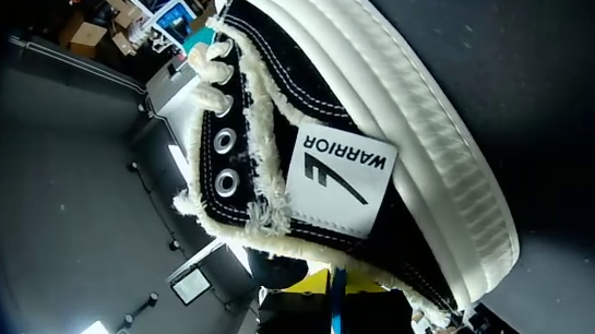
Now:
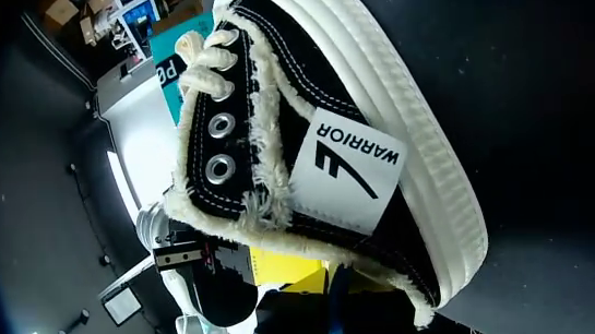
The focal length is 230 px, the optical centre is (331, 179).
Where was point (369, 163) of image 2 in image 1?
[356, 170]
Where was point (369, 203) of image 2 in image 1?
[360, 209]
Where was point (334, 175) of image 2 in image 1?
[324, 184]
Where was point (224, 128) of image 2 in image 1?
[227, 143]
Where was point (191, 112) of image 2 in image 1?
[199, 131]
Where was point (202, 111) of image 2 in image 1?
[208, 129]
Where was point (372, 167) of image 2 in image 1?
[360, 174]
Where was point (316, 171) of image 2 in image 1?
[307, 181]
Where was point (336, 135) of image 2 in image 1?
[322, 145]
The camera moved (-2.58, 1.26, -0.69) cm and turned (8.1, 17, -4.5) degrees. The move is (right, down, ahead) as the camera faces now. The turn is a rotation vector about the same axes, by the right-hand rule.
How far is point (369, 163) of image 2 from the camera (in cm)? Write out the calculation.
Same point in image 1: (356, 170)
Lens distortion: small
With the camera's turn undone = (356, 170) rotated by (-8.1, -17, 4.5) degrees = (286, 202)
Disparity in x = 286 - 369 = -83 px
Pixels from centre = 286 - 331 = -45 px
Depth = (focal length * move right - pixels from centre * move ahead) / disparity = (230 * (-2.58) - (-45) * (-0.69)) / (-83) = (-593.4 - 31.05) / (-83) = -624.45 / (-83) = 7.5 cm
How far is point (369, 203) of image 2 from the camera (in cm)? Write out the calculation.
Same point in image 1: (360, 209)
Lens distortion: small
With the camera's turn undone = (360, 209) rotated by (-8.1, -17, 4.5) degrees = (287, 243)
Disparity in x = 287 - 369 = -82 px
Pixels from centre = 287 - 331 = -44 px
Depth = (focal length * move right - pixels from centre * move ahead) / disparity = (230 * (-2.58) - (-44) * (-0.69)) / (-82) = (-593.4 - 30.36) / (-82) = -623.76 / (-82) = 7.6 cm
